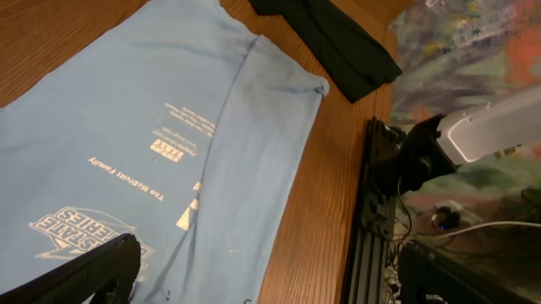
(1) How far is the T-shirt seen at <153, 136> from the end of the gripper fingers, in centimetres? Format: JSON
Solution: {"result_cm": 32.7}
